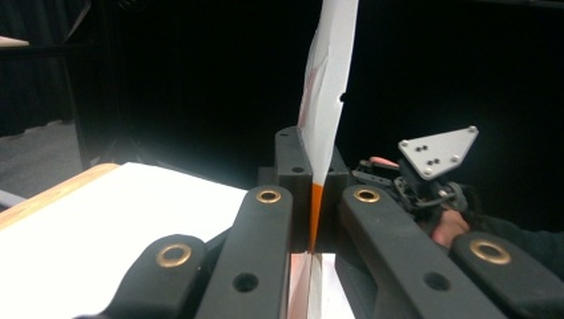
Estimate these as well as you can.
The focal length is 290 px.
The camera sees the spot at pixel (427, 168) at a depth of 0.289 meters.
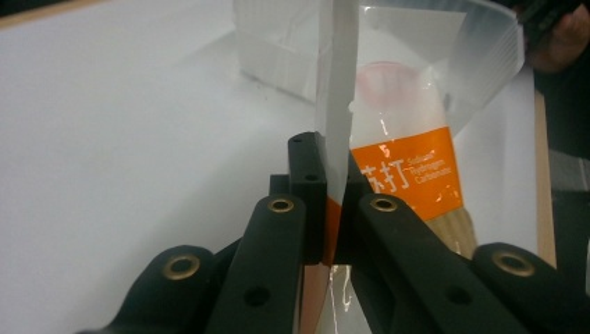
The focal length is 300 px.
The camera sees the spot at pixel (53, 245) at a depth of 0.167 meters.
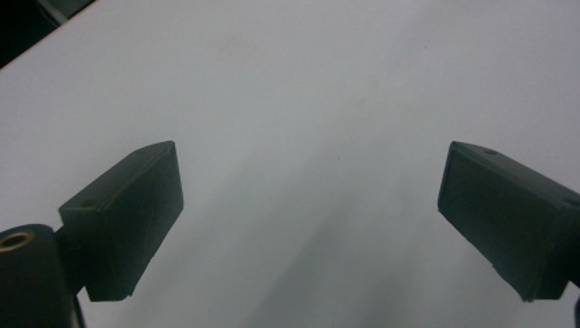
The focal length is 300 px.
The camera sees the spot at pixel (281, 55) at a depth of 0.208 meters.
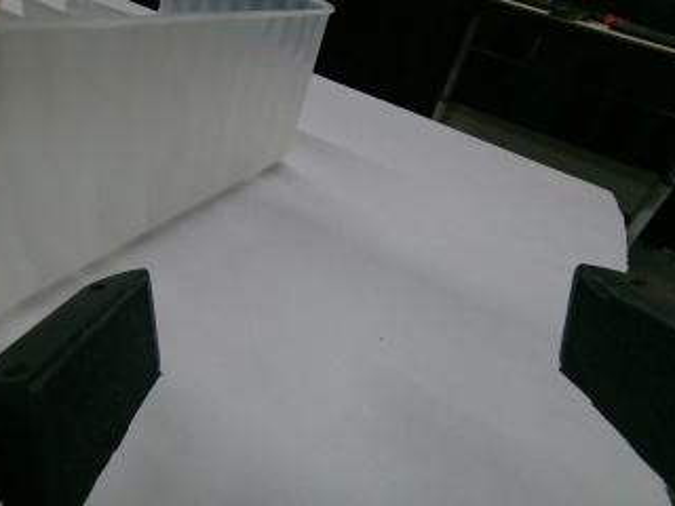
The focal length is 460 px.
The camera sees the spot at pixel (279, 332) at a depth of 0.180 meters.
